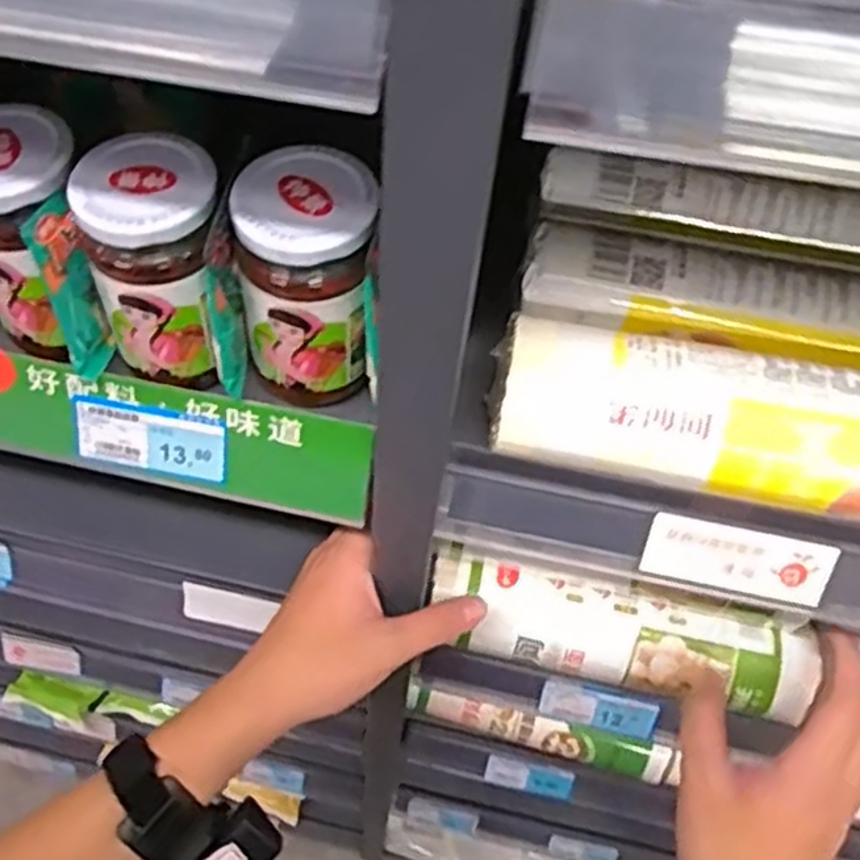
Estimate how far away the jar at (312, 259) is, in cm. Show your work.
Edges: (302, 145), (302, 404)
Real span ≈ 11.4 cm
Apparent span = 404 - 145 = 259 px
Focal length ≈ 890 px
Distance from the camera = focal length × real span / apparent span = 890 × 11.4 / 259 = 39.2 cm
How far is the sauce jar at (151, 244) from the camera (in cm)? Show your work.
Edges: (142, 132), (140, 376)
Real span ≈ 10.9 cm
Apparent span = √((142 - 140)² + (376 - 132)²) = 244 px
Distance from the camera = focal length × real span / apparent span = 890 × 10.9 / 244 = 39.8 cm
